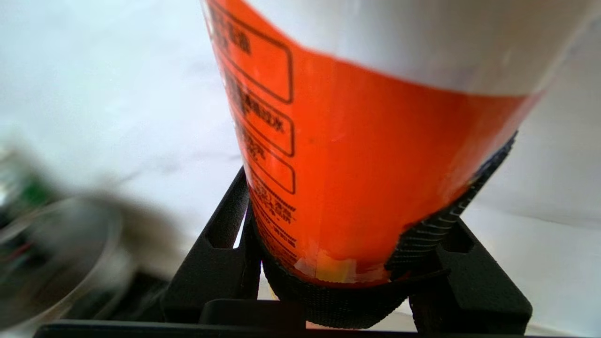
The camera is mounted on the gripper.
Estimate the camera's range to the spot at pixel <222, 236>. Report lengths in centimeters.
8.5 centimeters
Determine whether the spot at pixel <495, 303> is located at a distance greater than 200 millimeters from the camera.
nope
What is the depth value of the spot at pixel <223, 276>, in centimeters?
7.3 centimeters
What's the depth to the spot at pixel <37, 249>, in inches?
19.9 inches
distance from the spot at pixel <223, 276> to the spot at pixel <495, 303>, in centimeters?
6.2 centimeters
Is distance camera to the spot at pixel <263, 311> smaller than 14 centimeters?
yep
